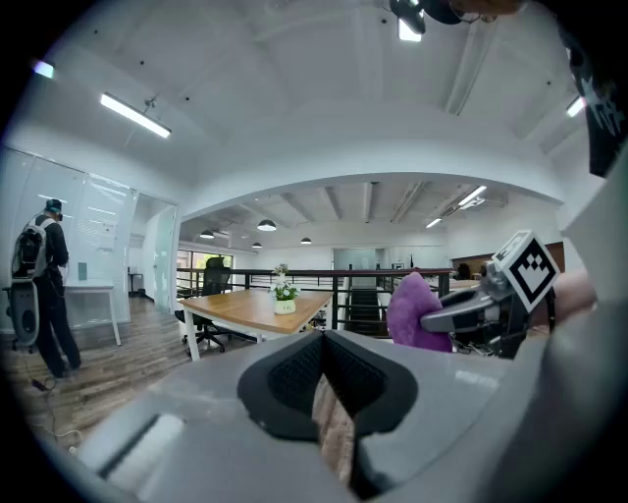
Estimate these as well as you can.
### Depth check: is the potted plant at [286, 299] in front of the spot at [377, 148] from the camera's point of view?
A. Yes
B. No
A.

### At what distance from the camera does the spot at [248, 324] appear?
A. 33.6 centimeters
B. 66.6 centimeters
B.

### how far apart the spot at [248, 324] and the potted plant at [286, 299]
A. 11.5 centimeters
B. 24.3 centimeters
B.

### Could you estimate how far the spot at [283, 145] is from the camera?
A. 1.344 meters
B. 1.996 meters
B.

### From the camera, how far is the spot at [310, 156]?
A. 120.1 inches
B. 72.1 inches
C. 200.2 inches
B.

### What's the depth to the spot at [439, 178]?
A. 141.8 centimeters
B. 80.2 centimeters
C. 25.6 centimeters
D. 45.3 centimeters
A.

